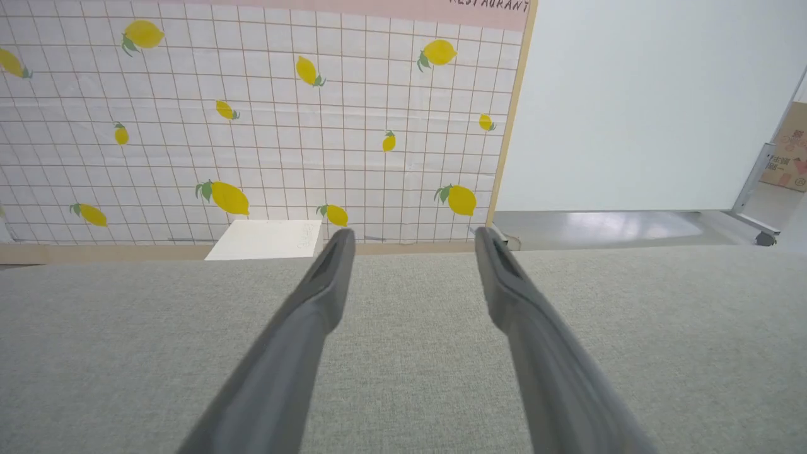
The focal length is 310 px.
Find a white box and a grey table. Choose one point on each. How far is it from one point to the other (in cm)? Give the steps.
White box: at (265, 239), depth ≈ 71.8 cm
Grey table: at (126, 353), depth ≈ 19.1 cm
Difference in the image plane ≈ 14.7 cm
Depth difference = 71.8 - 19.1 = 52.7 cm
Straight-line distance = √(difference in the image plane² + depth difference²) = √(14.7² + 52.7²) = 54.7 cm
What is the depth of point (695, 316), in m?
0.251
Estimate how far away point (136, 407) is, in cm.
16.1
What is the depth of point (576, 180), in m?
1.054
